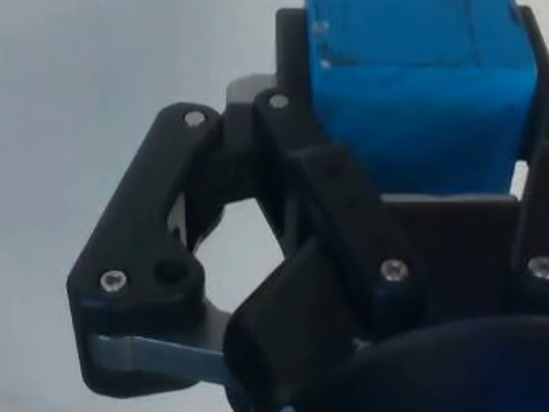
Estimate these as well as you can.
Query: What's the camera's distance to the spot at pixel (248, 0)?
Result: 43.2 centimeters.
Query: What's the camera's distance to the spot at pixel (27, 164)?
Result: 50.2 centimeters.
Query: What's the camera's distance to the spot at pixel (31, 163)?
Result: 50.1 centimeters.
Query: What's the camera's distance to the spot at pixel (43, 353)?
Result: 60.9 centimeters.
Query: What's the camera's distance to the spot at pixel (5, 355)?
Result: 61.1 centimeters.
